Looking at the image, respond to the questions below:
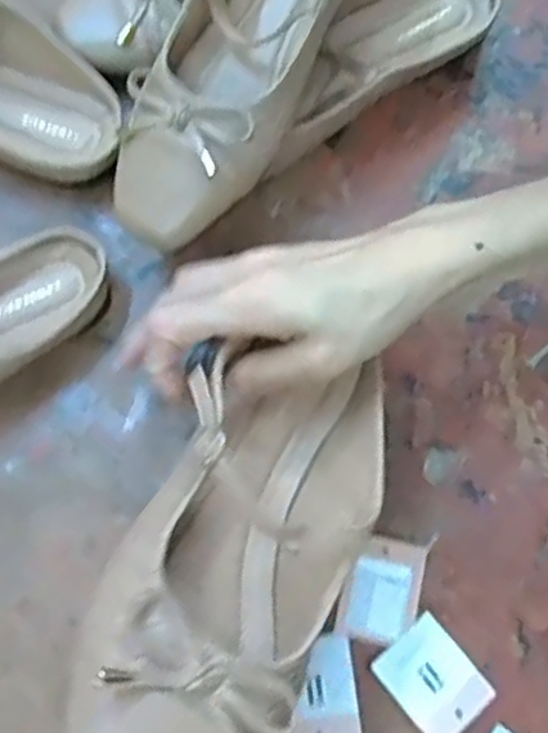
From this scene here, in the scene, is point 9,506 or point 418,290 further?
point 9,506

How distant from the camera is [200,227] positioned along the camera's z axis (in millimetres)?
404

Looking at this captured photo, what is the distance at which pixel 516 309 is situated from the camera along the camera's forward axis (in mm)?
454

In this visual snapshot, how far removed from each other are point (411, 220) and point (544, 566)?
0.192m

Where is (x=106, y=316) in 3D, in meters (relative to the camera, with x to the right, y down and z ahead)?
(-0.095, -0.029, 0.452)

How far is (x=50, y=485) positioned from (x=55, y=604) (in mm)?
60

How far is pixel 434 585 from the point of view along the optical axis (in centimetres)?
42.1

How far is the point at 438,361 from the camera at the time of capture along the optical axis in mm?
449

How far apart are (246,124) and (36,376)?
7.17 inches

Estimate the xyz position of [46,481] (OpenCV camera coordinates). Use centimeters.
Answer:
(-12.1, 6.0, 43.6)

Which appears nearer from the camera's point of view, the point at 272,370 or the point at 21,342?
the point at 272,370

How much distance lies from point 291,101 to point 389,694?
11.76 inches

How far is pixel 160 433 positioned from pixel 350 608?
0.438 feet

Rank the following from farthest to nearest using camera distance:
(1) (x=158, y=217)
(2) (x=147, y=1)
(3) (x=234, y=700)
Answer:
(2) (x=147, y=1) → (1) (x=158, y=217) → (3) (x=234, y=700)

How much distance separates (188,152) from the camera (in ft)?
1.275

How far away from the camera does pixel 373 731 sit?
0.405m

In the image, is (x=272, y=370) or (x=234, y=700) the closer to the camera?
(x=234, y=700)

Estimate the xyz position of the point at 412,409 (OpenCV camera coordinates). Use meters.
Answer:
(0.076, 0.023, 0.438)

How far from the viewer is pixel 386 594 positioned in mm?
415

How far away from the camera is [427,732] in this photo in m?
0.403

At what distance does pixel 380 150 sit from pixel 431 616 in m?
0.264

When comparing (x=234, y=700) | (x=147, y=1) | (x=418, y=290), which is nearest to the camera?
(x=234, y=700)

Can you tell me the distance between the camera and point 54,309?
435 mm
